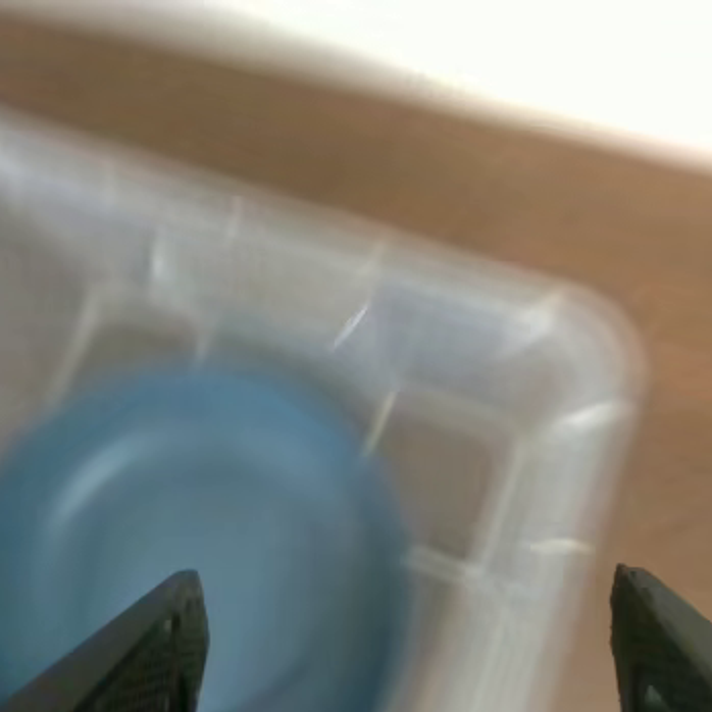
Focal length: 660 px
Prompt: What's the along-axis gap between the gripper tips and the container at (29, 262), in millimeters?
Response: Around 296 millimeters.

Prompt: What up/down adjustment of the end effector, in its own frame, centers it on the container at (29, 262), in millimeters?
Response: 32 millimeters down.

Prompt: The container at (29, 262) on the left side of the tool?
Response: Yes.

